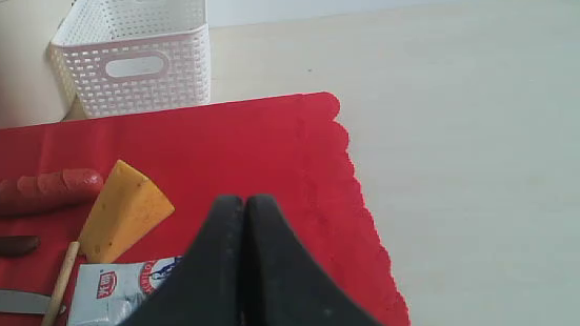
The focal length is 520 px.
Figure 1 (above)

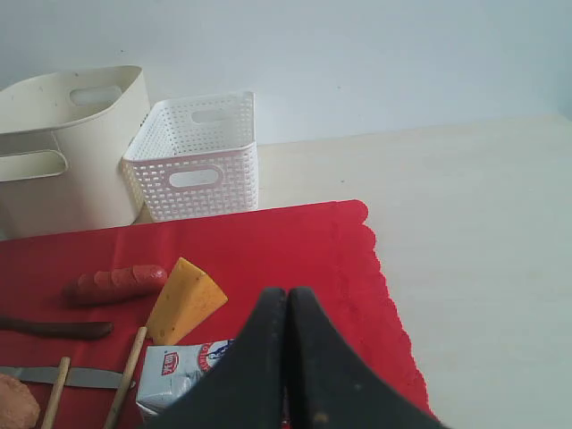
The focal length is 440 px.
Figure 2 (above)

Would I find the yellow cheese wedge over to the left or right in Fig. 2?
left
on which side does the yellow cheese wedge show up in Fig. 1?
left
